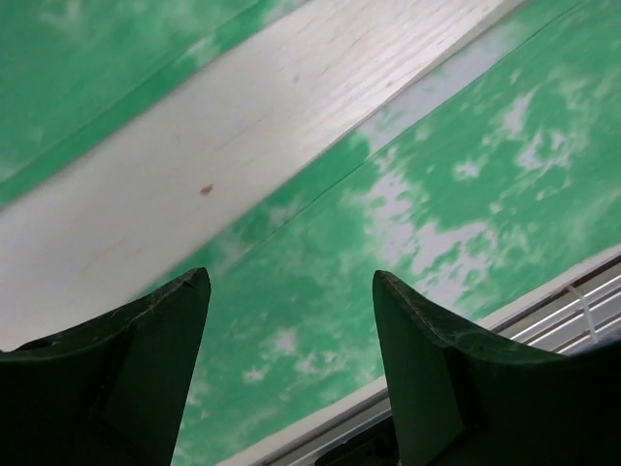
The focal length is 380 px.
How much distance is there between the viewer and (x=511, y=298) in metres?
0.27

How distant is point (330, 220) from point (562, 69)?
0.14 metres

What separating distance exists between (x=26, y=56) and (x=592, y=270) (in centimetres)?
36.9

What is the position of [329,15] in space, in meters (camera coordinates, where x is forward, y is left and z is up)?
(0.168, -0.012, 0.099)

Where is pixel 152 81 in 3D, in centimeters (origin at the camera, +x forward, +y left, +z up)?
(16.8, 6.7, 6.9)

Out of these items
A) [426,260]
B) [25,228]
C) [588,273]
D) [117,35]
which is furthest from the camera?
[588,273]

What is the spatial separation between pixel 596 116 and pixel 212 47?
21.1 centimetres

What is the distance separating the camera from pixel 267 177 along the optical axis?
0.20 metres

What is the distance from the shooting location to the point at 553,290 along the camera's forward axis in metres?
0.28

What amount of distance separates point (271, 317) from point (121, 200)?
0.11m

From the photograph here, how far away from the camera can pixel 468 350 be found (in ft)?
0.23

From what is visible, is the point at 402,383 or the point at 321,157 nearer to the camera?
the point at 402,383

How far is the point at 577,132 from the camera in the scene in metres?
0.22

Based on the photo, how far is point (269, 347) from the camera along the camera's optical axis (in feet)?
0.83

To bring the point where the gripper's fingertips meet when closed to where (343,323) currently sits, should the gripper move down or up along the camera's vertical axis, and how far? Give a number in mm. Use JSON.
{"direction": "down", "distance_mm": 41}

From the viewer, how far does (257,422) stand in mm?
286

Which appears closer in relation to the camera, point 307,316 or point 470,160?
point 470,160

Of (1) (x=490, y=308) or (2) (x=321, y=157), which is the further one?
(1) (x=490, y=308)

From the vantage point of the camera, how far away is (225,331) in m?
0.24

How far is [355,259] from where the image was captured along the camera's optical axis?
231mm

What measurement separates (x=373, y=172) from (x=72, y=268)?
0.562ft

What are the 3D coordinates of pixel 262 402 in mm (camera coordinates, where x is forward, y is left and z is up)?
(276, 30, -121)

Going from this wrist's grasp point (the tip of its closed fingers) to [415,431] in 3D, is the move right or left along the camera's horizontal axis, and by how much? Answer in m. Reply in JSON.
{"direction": "right", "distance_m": 0.033}

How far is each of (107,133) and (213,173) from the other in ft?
0.17

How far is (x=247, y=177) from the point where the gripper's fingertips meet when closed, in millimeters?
72

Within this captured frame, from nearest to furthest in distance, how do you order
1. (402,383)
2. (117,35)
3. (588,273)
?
(402,383) < (117,35) < (588,273)

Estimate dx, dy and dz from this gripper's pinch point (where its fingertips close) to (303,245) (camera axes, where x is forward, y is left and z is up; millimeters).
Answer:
(71, -5, 12)
